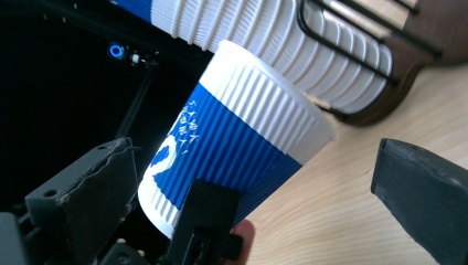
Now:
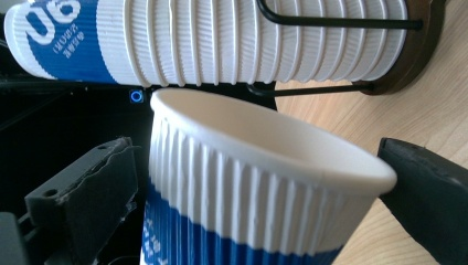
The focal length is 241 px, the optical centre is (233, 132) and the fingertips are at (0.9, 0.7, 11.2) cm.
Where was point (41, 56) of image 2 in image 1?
out of view
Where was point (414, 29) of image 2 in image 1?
[392, 83]
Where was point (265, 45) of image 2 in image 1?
[287, 47]
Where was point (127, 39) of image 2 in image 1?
out of view
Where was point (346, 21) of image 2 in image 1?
[351, 55]
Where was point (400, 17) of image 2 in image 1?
[385, 72]
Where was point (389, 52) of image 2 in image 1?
[370, 93]
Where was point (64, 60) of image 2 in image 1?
out of view
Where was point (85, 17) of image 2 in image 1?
out of view
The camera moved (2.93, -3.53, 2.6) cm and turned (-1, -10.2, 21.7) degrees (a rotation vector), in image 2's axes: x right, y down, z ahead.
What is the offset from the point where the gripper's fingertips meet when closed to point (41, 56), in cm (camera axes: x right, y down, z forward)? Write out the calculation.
In image 1: out of view, so can't triangulate
Estimated depth ≈ 17.8 cm
Right of the camera = (x − centre x) × depth ÷ focal length = (41 − 233) × 17.8 ÷ 241 = -14.2 cm
Down from the camera = (y − centre y) × depth ÷ focal length = (56 − 132) × 17.8 ÷ 241 = -5.6 cm
Offset = (right, down, depth) − fingertips = (-14.2, -5.6, 17.8) − (0.9, 0.7, 11.2) = (-15.1, -6.3, 6.6) cm
Between the fingers? no
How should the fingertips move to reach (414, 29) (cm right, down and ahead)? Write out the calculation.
In image 1: (392, 83)
Lens distortion: small
Corrected for the turn = (392, 83) rotated by (1, 10.2, -21.7) degrees = (426, -1)
Disparity in y = -1 − 29 = -30 px
Pixels from centre = -1 − 132 = -133 px
Depth = (focal length × move down − pixels from centre × move ahead) ÷ disparity = (241 × (-3.53) − (-133) × 2.6) ÷ (-30) = (-850.73 − (-345.8)) ÷ (-30) = -504.93 ÷ (-30) = 16.8 cm
Right of the camera ≈ 12.8 cm
Down from the camera ≈ -7.3 cm
Offset = (right, down, depth) − fingertips = (12.8, -7.3, 16.8) − (0.9, 0.7, 11.2) = (11.9, -8.0, 5.6) cm
Between the fingers? no
